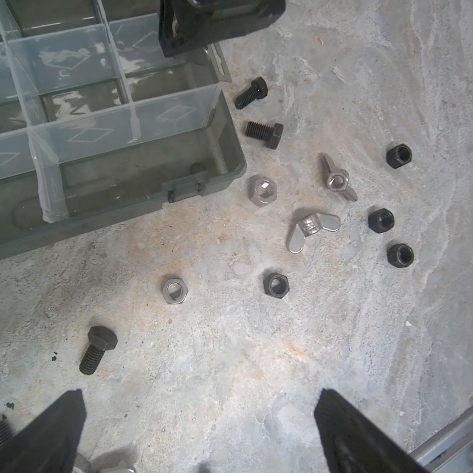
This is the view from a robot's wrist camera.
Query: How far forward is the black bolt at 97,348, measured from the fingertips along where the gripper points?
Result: around 9.7 centimeters
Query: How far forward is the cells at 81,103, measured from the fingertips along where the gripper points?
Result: around 22.1 centimeters
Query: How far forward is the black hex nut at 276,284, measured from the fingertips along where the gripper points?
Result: around 15.5 centimeters
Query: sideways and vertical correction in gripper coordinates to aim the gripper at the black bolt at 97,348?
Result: left by 8.1 centimeters; down by 7.2 centimeters
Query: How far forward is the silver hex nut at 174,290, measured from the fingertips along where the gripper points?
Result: around 14.2 centimeters
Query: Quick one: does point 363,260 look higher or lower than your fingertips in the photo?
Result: higher
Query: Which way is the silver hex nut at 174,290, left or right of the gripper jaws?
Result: left
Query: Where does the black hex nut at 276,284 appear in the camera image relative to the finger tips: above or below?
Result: above
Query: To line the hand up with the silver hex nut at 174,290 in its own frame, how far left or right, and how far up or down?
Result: left by 2.2 centimeters; down by 5.2 centimeters
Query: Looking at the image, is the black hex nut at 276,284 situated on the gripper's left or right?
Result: right
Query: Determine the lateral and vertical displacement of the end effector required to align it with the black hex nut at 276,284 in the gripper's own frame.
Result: right by 7.6 centimeters; down by 5.6 centimeters
